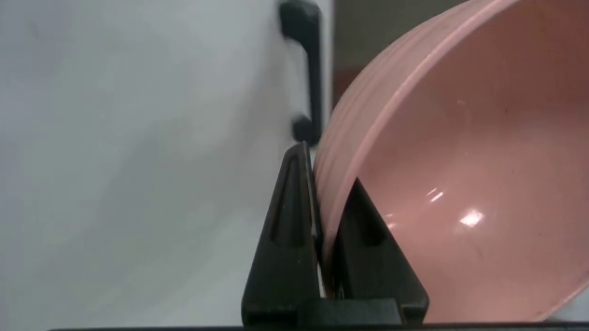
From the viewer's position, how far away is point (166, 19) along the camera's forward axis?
0.408 ft

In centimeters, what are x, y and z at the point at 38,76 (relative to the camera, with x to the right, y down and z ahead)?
(-8.7, -3.0, 10.4)

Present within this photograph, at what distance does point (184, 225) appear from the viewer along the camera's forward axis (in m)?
0.204

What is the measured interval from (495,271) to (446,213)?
0.037m

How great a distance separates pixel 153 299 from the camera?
224 mm

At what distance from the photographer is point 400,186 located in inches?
6.12

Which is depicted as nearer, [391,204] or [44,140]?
[44,140]

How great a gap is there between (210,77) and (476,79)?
0.122 metres

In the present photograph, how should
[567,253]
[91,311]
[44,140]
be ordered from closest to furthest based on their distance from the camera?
[44,140]
[567,253]
[91,311]

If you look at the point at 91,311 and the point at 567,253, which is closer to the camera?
the point at 567,253

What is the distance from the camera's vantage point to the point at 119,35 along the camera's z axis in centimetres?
11.5

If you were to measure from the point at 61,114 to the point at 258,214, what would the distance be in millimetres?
176

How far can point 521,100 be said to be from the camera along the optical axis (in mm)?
137

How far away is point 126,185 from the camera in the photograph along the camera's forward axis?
6.05 inches

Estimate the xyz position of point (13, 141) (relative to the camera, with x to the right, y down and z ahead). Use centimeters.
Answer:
(-10.1, -0.9, 10.9)

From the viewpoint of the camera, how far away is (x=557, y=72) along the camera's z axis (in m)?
0.122

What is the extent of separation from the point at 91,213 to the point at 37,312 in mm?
64
